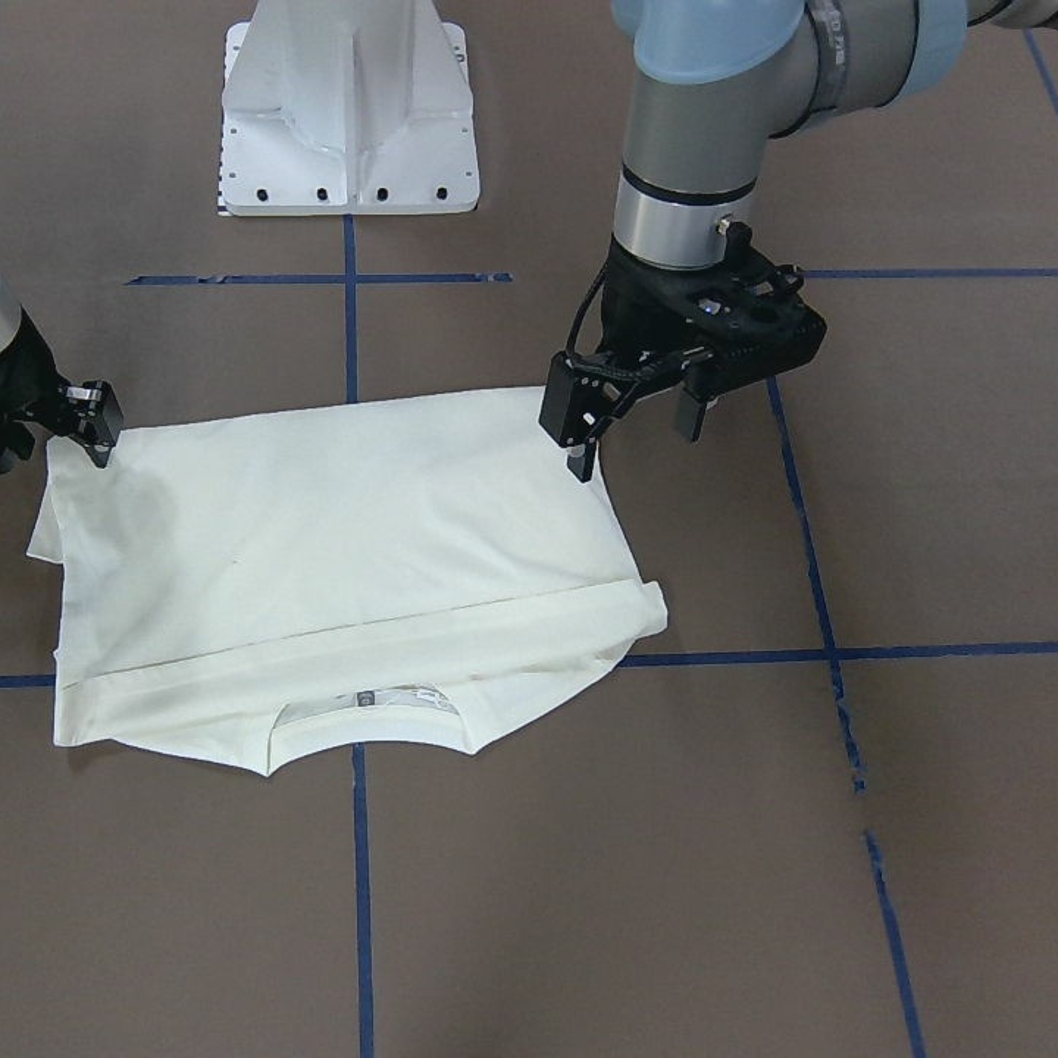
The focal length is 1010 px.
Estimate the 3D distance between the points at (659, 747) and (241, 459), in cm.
42.8
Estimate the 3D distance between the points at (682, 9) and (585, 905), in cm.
59.9
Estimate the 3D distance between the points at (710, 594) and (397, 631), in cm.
27.4
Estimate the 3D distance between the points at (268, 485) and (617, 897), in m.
0.438
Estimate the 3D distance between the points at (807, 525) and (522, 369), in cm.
29.6
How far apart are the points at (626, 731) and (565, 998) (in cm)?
20.6
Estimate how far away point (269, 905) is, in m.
0.756
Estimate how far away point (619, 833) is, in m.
0.787
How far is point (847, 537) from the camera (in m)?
0.910
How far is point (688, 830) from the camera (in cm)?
79.1
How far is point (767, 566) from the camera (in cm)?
88.7
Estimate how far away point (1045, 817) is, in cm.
81.1
